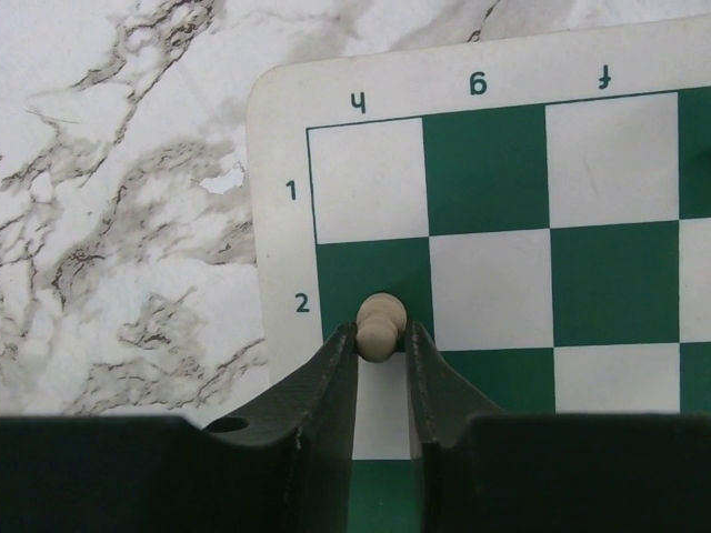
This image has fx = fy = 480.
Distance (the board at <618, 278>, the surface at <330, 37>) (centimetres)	11.7
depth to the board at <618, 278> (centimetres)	13.7
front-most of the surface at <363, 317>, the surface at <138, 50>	surface at <363, 317>
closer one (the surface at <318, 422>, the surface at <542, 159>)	surface at <318, 422>
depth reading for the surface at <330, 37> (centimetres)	15.4
